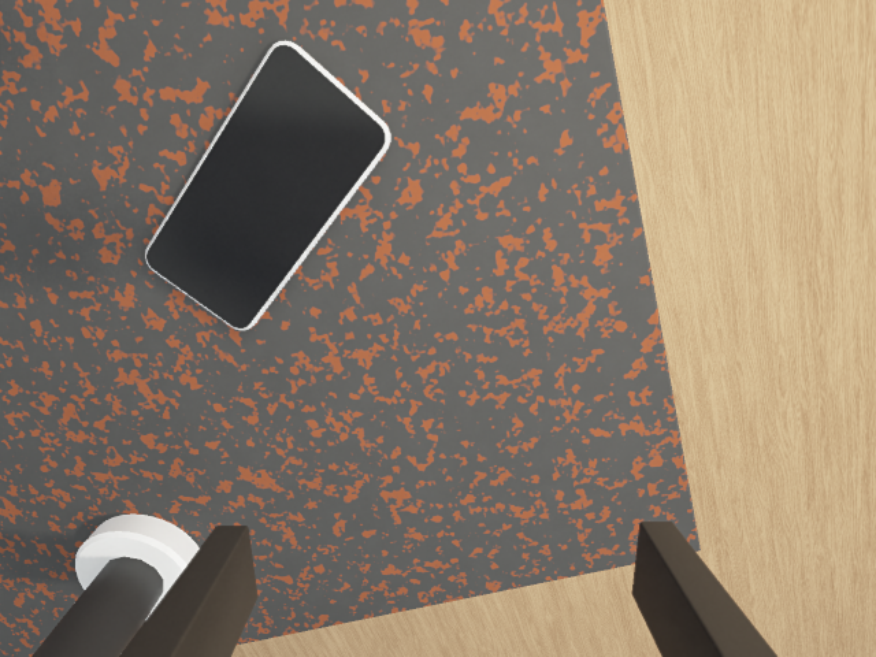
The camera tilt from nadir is 22 degrees.
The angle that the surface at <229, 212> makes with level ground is 0 degrees.
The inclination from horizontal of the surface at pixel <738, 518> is 0 degrees.
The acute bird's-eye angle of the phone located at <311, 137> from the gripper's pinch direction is 49 degrees.
